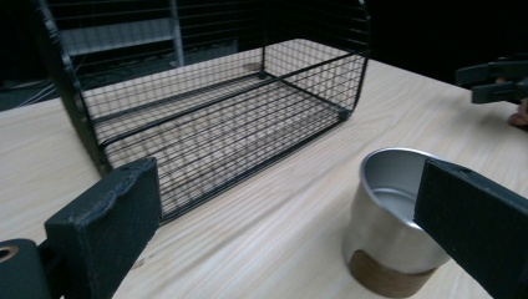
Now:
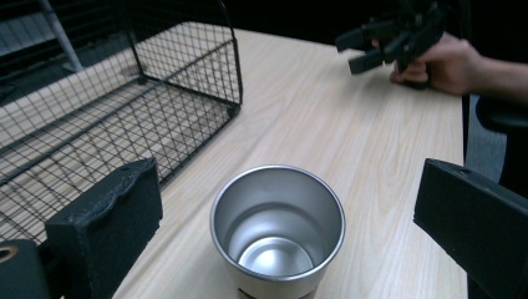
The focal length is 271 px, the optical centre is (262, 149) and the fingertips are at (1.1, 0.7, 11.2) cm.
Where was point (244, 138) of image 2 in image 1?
[353, 140]
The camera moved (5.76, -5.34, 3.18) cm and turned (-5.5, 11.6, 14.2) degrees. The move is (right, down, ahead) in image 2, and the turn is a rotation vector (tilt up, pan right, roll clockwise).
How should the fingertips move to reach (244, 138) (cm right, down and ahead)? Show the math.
In image 1: (353, 140)
Lens distortion: small
Corrected for the turn = (353, 140) rotated by (5.5, -11.6, -14.2) degrees = (288, 100)
Shift in x = 288 - 244 = 44 px
Pixels from centre = 288 - 262 = 26 px
Depth = (focal length * move right - pixels from centre * move ahead) / shift = (271 * 5.76 - 26 * 3.18) / 44 = (1560.96 - 82.68) / 44 = 1478.28 / 44 = 33.6 cm
Right of the camera = (x - centre x) * depth / focal length = (244 - 262) * 33.6 / 271 = -2.2 cm
Down from the camera = (y - centre y) * depth / focal length = (138 - 149) * 33.6 / 271 = -1.4 cm
Offset = (right, down, depth) - fingertips = (-2.2, -1.4, 33.6) - (1.1, 0.7, 11.2) = (-3.3, -2.1, 22.4) cm
Would the fingertips close on that exact spot? no
